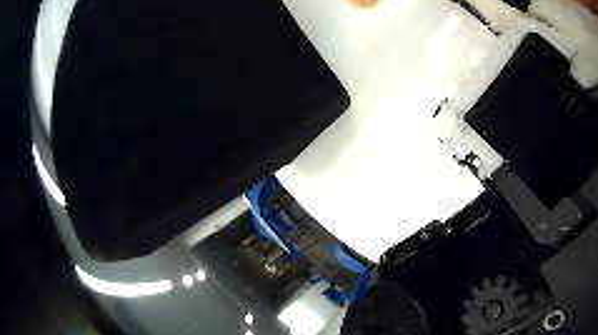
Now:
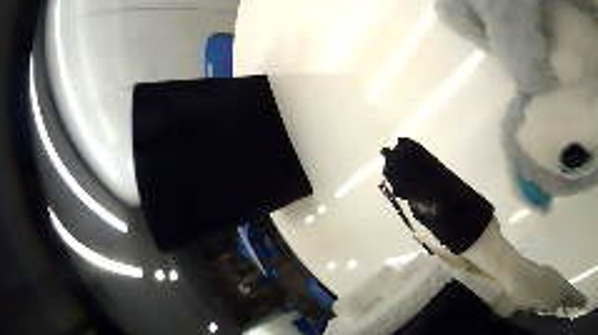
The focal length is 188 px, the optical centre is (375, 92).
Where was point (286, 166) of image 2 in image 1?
[296, 59]
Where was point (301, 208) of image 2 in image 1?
[326, 149]
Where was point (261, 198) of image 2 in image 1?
[250, 118]
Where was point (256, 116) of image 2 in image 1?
out of view
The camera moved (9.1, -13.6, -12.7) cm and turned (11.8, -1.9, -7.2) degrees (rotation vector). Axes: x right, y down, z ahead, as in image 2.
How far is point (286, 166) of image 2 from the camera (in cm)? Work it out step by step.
In image 1: (296, 59)
Lens distortion: too large to triangulate
Depth by eye ≈ 30.3 cm
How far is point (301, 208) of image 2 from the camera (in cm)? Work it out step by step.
In image 1: (326, 149)
Lens distortion: too large to triangulate
Depth by eye ≈ 35.6 cm
